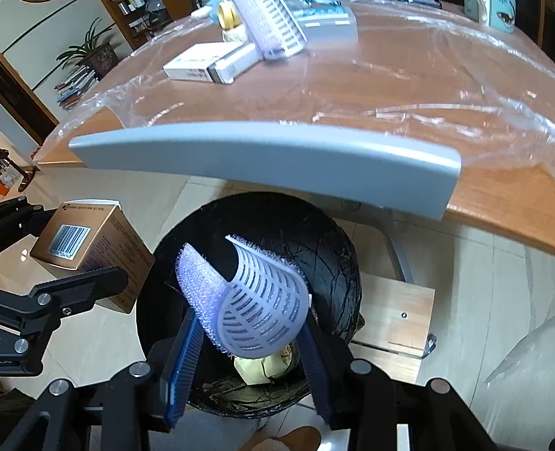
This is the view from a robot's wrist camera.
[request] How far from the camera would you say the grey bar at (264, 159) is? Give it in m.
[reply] 0.13 m
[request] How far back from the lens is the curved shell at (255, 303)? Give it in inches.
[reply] 4 in
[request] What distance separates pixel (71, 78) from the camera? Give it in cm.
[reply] 108 cm
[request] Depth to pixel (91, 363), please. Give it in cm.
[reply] 91 cm
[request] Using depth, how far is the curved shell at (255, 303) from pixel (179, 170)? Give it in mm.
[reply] 115 mm
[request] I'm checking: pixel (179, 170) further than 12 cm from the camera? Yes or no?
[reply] yes
